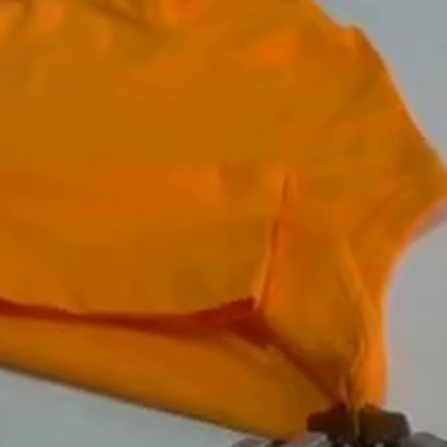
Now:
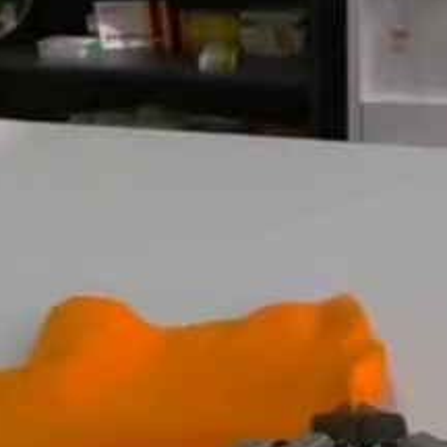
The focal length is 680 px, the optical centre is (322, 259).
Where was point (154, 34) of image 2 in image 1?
out of view
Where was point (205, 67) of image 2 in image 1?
out of view
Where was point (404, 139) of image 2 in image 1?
hidden
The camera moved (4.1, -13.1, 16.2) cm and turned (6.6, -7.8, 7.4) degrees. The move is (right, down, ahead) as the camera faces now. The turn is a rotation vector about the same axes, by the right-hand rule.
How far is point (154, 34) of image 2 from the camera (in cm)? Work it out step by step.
In image 1: out of view, so can't triangulate
Depth by eye ≈ 170.7 cm
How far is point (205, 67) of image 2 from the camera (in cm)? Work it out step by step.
In image 1: out of view, so can't triangulate
Depth by eye ≈ 155.0 cm
